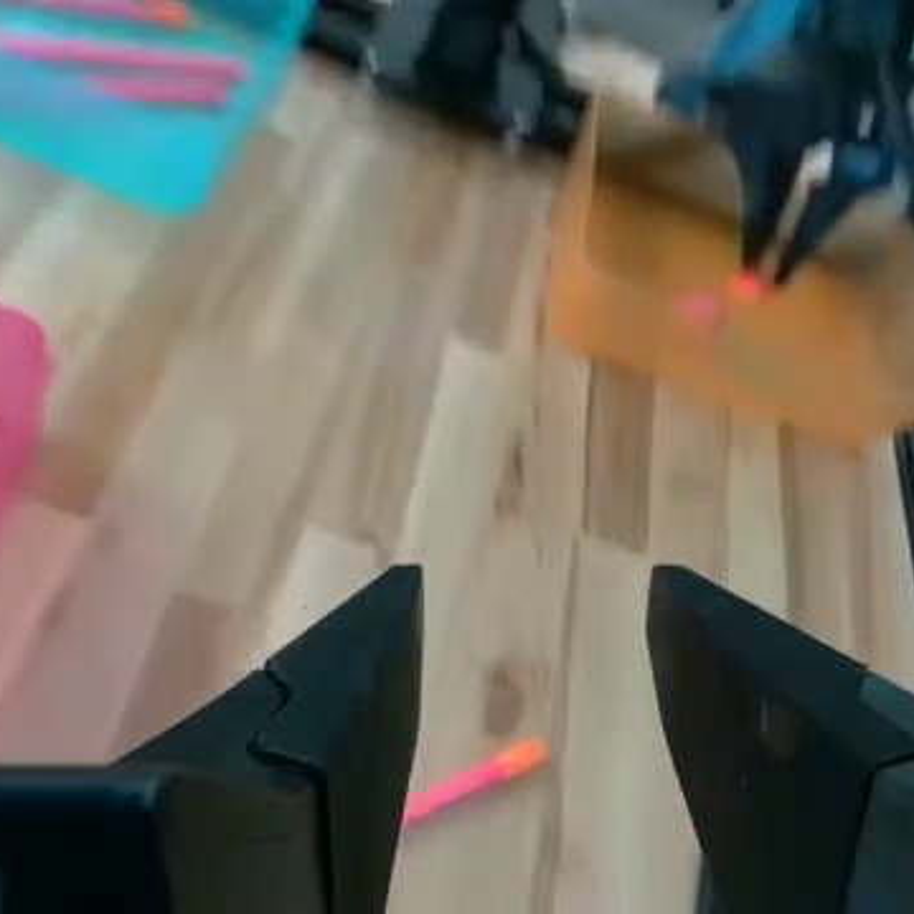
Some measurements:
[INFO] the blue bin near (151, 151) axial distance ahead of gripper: 36 cm.
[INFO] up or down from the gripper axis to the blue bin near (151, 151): Up.
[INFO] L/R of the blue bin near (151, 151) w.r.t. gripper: Left.
